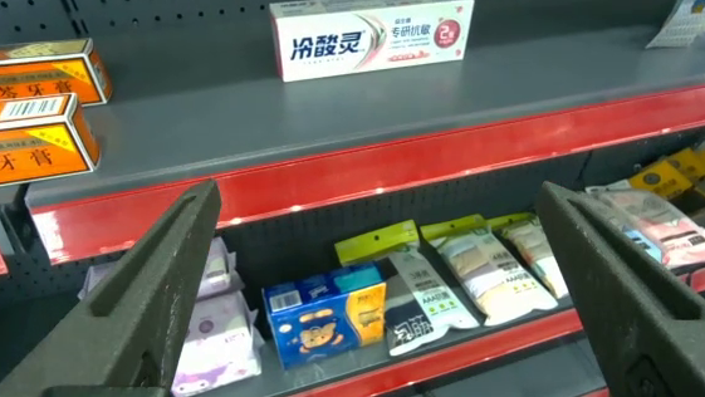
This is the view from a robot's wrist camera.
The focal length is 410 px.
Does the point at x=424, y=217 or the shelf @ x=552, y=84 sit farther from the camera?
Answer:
point at x=424, y=217
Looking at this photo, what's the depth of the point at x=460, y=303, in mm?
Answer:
655
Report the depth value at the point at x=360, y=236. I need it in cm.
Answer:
77.0
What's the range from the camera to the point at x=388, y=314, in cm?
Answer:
63.8
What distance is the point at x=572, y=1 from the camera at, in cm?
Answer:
58.8
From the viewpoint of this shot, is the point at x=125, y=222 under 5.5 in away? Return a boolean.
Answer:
false
